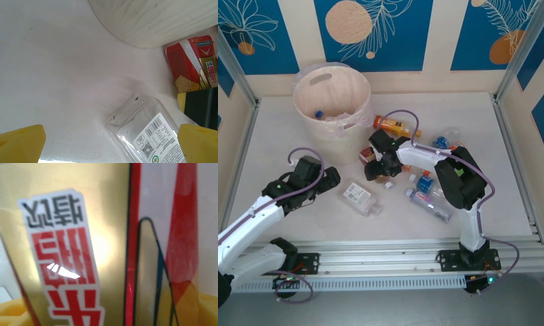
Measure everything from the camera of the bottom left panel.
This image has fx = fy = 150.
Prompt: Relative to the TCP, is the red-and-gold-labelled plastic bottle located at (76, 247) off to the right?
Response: no

